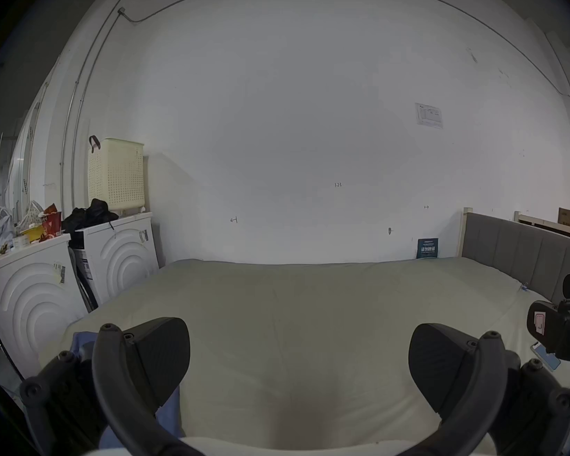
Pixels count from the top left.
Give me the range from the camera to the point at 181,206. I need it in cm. about 122.7 centimetres
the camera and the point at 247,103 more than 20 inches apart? yes
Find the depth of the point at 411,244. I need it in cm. about 109.8 centimetres
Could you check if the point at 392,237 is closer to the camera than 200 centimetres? yes
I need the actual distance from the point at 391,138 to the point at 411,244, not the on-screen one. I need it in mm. about 685 millimetres
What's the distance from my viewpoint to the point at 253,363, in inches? about 16.5 inches
